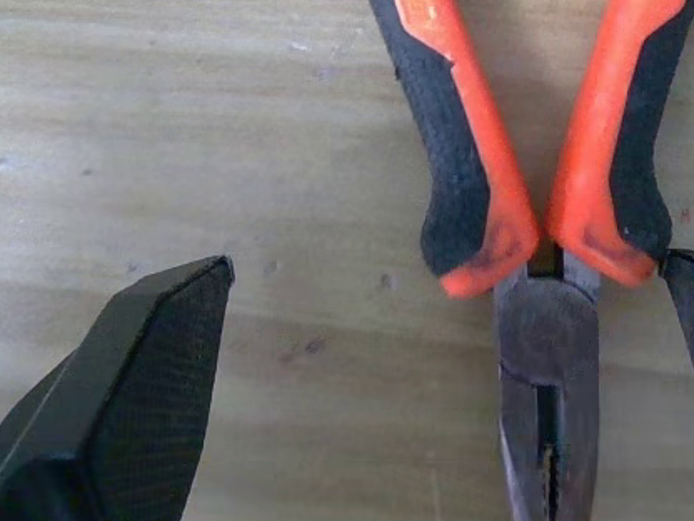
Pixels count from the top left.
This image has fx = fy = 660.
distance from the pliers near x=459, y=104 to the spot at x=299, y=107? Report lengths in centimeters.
around 3.5cm
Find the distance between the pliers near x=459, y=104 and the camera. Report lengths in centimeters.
around 9.8cm
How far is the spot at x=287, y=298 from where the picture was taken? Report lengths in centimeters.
around 12.5cm
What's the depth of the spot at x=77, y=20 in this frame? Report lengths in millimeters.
around 124mm
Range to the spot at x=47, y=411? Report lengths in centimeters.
around 6.6cm
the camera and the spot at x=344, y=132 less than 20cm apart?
yes
